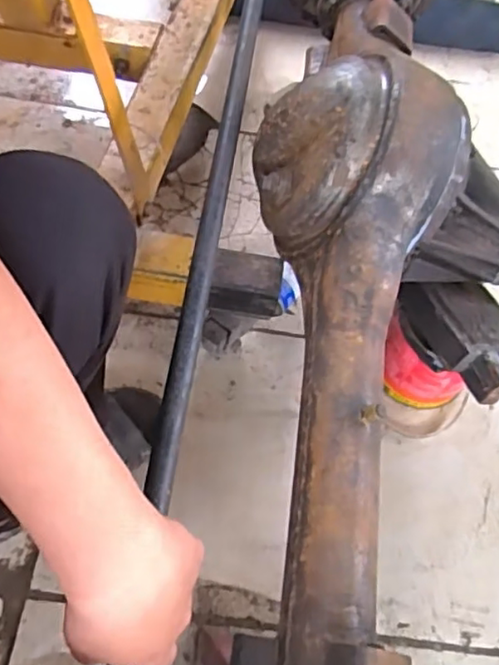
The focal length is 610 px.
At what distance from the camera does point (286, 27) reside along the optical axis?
1197 mm

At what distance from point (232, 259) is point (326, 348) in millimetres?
276

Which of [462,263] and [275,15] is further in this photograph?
[275,15]

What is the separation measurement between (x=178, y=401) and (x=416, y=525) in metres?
0.47

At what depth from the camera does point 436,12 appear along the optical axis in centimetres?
114.9

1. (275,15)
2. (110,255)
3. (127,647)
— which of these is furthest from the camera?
(275,15)

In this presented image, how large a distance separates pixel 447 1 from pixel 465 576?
100.6 centimetres

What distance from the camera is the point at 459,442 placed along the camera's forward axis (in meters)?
0.88

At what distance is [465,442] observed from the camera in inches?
34.57

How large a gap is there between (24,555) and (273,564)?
0.31m

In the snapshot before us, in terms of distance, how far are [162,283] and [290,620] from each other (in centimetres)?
44.2

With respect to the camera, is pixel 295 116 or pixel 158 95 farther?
pixel 158 95

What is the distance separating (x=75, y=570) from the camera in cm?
33.2

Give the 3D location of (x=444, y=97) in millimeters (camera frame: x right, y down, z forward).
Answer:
(195, -235, 607)

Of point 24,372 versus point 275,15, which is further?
point 275,15

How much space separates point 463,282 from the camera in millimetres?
769

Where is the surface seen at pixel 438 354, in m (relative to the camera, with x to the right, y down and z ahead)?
(0.229, 0.025, 0.747)

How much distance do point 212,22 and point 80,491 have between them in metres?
0.90

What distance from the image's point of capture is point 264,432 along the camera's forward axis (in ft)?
2.87

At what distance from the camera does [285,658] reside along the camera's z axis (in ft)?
1.55

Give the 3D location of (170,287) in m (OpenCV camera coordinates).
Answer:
(-0.102, -0.059, 0.789)

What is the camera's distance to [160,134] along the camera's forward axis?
0.87 meters

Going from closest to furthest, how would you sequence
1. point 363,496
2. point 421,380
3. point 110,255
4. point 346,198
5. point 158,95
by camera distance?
point 110,255, point 363,496, point 346,198, point 421,380, point 158,95
